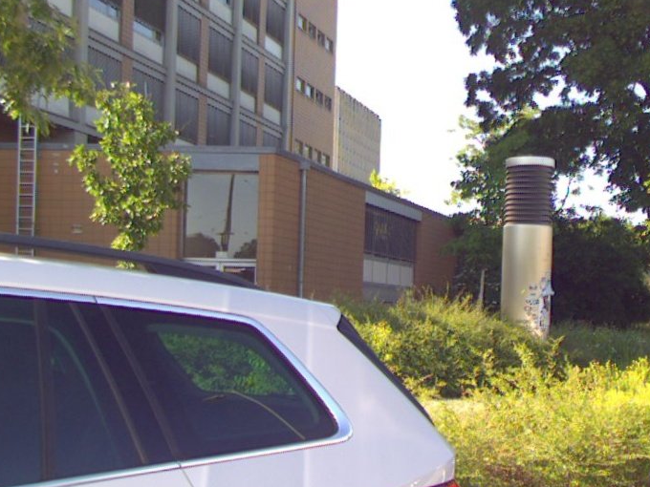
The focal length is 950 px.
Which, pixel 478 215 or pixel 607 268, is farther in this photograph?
pixel 607 268

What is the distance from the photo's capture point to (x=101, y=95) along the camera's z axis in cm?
492

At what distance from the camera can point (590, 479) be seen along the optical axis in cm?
754

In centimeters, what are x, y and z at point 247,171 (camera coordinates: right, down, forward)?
(-195, -170, 2405)

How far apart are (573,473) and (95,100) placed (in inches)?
186

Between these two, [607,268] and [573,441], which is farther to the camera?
[607,268]

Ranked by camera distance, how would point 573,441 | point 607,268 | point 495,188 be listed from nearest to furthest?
point 573,441 → point 495,188 → point 607,268

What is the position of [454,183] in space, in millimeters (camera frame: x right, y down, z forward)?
(3109, -1351, 22828)

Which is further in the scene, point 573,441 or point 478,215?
point 478,215

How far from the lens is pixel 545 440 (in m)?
7.96

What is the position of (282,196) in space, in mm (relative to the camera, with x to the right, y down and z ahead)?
(-1039, -1079, 23421)

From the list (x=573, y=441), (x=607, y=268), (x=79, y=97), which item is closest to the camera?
(x=79, y=97)

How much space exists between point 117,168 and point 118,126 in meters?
0.73

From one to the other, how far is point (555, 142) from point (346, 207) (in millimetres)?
14321

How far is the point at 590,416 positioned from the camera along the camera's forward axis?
804 cm

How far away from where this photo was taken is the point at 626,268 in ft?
135

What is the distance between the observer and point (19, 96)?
4.66 metres

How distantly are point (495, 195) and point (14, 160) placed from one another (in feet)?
40.3

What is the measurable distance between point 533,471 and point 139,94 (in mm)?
4030

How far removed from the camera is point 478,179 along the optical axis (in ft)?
73.5

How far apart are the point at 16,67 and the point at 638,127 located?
3147 cm

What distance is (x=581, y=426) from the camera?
7.74m

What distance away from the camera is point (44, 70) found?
4564mm
